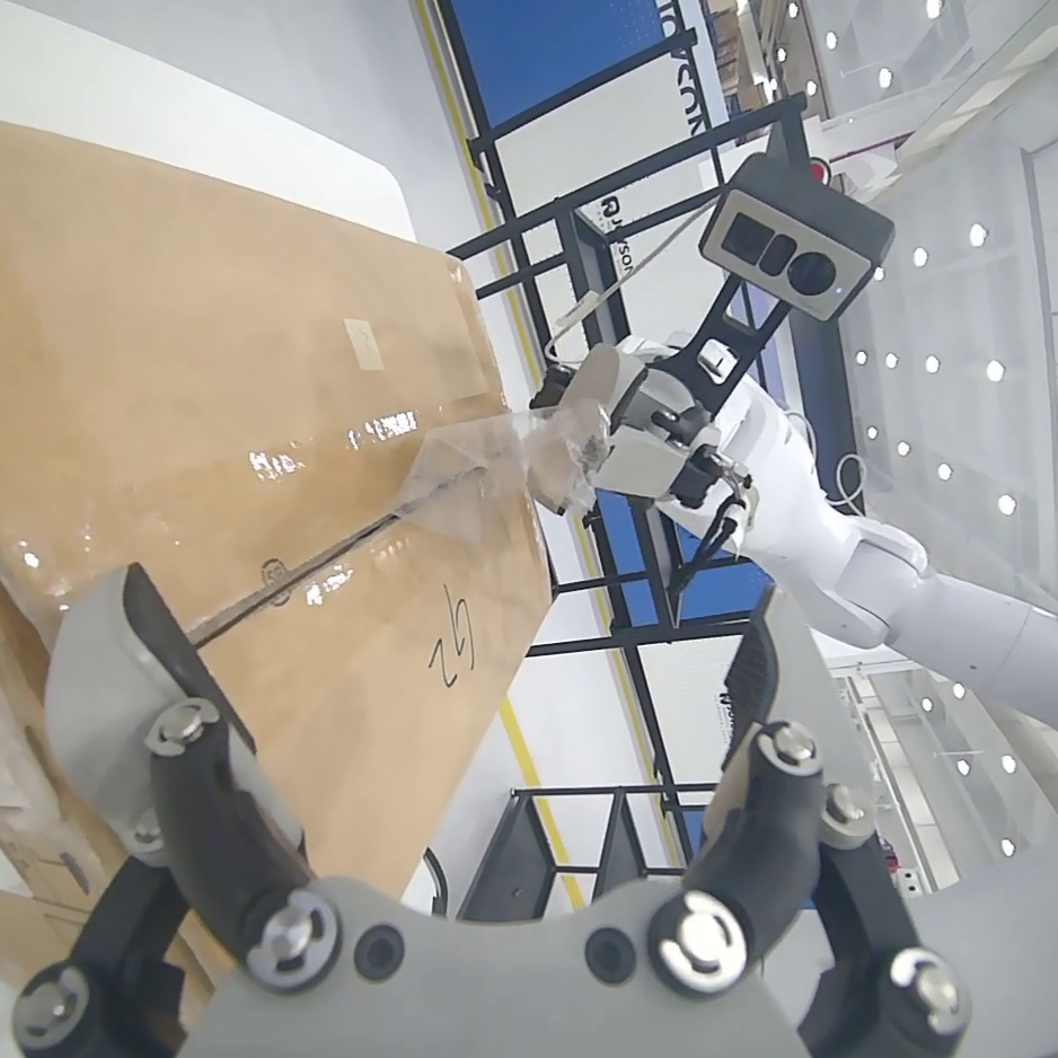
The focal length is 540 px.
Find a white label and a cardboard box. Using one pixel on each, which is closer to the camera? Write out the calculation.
White label: at (358, 328), depth: about 21.2 cm
Cardboard box: at (72, 358), depth: about 11.0 cm
Comparison: 11.0 < 21.2
Answer: cardboard box
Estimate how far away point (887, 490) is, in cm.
521.7
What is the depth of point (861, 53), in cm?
372.4
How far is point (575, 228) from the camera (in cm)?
85.3
